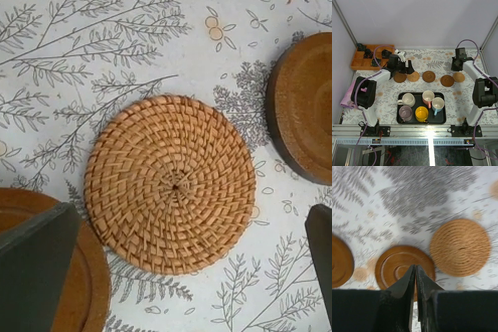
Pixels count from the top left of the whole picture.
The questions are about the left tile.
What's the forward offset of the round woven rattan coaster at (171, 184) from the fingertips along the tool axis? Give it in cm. 5.8 cm along the approach axis.
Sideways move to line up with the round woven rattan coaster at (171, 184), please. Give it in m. Best guess: 0.013 m left.
